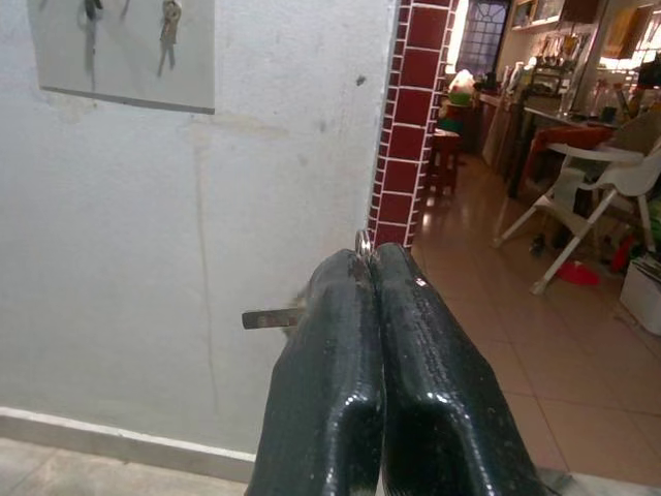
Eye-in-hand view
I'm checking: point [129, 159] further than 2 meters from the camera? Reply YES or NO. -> NO
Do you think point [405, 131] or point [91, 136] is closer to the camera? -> point [405, 131]
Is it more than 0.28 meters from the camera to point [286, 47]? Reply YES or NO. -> YES
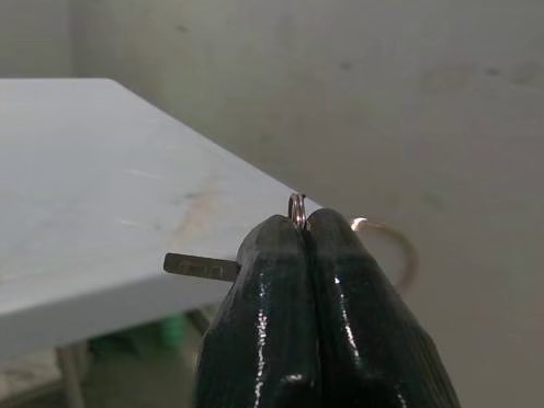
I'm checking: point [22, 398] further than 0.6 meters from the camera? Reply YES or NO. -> YES
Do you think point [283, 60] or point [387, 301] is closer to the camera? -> point [387, 301]
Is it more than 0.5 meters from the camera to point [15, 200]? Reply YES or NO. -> NO
